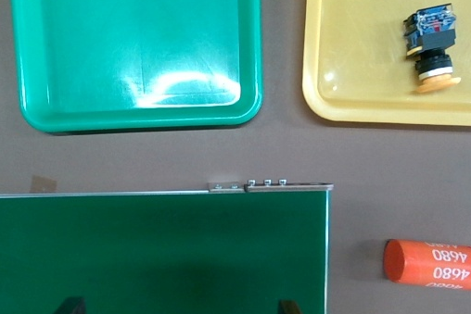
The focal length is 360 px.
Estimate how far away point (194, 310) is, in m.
0.342
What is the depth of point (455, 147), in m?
0.385
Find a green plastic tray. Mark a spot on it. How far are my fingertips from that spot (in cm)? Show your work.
Where the fingertips would meet: at (184, 311), depth ≈ 16.4 cm
Green plastic tray: at (130, 43), depth ≈ 38.6 cm
Ahead = object depth − fingertip depth = 38.6 − 16.4 = 22.2 cm
Right of the fingertips ≈ -7.3 cm
Down from the fingertips ≈ -20.9 cm
Total distance = √(ahead² + right² + down²) = √(22.2² + (-7.3)² + (-20.9)²) = 31.4 cm
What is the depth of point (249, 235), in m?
0.333
